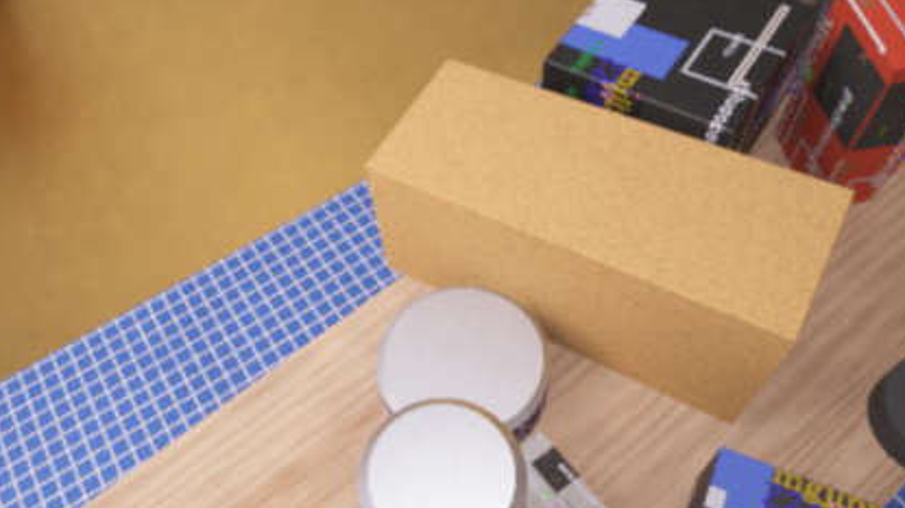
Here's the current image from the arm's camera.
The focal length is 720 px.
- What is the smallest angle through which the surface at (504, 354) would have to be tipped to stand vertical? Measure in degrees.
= 90
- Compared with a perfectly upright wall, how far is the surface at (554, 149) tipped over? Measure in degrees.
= 90
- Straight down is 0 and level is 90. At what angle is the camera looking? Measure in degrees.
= 34
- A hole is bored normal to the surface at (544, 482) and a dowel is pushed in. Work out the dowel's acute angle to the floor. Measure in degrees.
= 90
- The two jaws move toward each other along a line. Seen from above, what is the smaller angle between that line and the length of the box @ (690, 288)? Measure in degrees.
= 34
